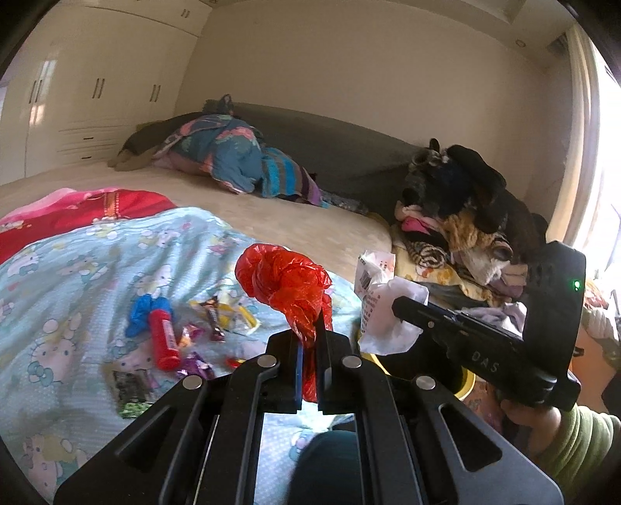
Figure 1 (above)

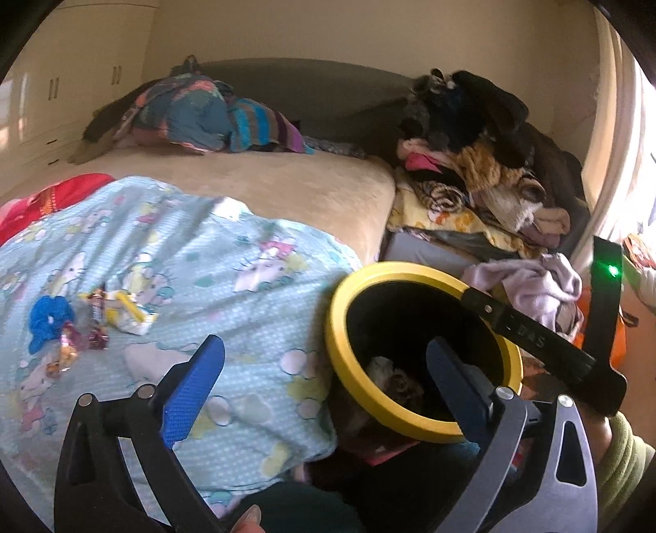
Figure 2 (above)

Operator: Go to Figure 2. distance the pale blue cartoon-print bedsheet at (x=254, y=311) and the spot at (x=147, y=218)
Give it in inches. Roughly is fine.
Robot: 12
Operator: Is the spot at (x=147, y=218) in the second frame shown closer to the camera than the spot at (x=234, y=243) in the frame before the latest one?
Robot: yes
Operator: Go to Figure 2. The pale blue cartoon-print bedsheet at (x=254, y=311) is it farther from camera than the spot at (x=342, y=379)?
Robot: yes
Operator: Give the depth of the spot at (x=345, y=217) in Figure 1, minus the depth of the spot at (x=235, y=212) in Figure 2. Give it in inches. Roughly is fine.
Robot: 34
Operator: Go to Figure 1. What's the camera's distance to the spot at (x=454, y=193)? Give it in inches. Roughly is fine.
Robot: 39
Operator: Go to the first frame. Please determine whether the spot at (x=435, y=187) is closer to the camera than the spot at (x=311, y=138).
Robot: yes
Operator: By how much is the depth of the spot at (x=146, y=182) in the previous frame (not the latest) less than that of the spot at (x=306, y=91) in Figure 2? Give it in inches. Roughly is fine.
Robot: 14
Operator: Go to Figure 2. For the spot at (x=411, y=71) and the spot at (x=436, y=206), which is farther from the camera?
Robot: spot at (x=411, y=71)
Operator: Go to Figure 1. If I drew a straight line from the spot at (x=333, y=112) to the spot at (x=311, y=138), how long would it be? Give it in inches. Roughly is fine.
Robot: 14
